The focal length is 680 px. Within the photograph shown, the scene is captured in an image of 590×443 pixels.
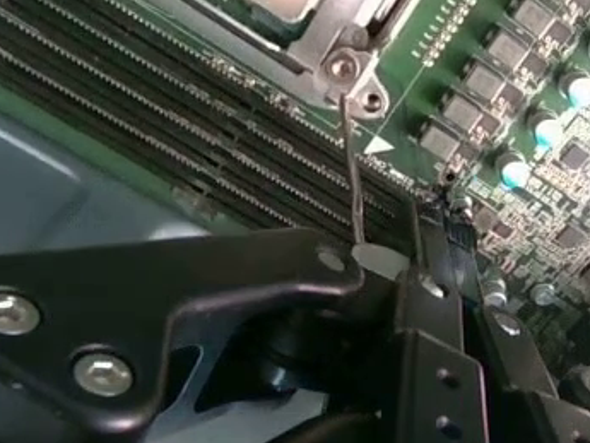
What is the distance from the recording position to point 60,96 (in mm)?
206

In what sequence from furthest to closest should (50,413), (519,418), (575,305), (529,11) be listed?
(575,305), (529,11), (519,418), (50,413)

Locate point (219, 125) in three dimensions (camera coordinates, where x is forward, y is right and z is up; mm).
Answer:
(203, -21, 27)

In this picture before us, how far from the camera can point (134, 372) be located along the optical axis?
0.075 metres

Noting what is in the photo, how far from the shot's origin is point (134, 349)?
77 millimetres

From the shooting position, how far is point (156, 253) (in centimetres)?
9.6

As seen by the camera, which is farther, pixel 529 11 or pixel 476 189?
pixel 476 189

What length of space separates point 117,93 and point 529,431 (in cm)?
15.5

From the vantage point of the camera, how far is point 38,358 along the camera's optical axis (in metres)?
0.072

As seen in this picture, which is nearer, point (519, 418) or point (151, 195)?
point (519, 418)

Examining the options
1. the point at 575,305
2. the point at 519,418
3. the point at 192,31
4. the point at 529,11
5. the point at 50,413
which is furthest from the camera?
the point at 575,305

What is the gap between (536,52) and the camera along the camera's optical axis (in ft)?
0.600

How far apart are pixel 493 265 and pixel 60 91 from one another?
13.9 cm

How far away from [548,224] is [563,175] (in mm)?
17

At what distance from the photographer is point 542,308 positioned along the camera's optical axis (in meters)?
0.216

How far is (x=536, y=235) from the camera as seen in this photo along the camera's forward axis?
0.676 feet

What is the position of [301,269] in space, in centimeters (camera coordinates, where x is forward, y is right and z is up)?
(10.6, 0.1, -0.8)

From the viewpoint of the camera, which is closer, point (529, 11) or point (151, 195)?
point (529, 11)

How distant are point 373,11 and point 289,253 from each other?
0.095 m

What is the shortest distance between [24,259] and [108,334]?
0.60 inches

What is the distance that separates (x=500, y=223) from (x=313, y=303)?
4.66 inches

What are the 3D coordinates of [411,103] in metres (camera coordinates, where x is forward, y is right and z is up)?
(0.194, 0.034, 0.033)

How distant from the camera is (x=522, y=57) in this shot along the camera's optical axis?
6.99 inches
